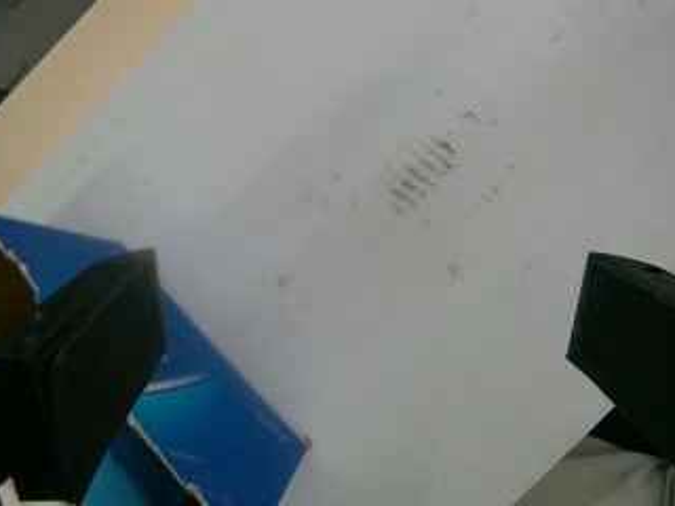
<question>Find the depth of the spot at (328, 87). [inches]</question>
<answer>15.8 inches</answer>
<question>What is the direct line distance between the spot at (553, 270) and the spot at (591, 245)? [inches]</question>
<answer>1.4 inches</answer>
<question>Depth reading at the spot at (359, 363)? [inches]</question>
<answer>15.0 inches</answer>
<question>Compute the depth of the spot at (22, 182) in camera coordinates. [inches]</question>
<answer>16.6 inches</answer>
<question>Report the depth value at the spot at (553, 270). [inches]</question>
<answer>14.7 inches</answer>
